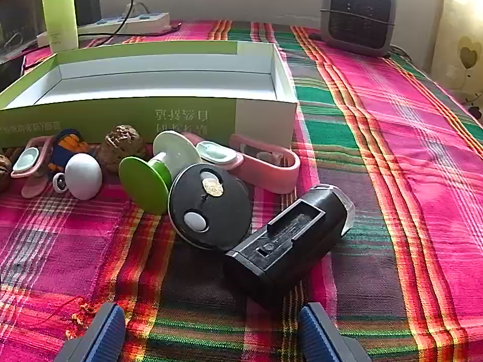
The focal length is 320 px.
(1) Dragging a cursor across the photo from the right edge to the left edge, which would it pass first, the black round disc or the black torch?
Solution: the black torch
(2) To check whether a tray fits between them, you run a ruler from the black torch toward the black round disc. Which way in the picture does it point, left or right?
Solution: left
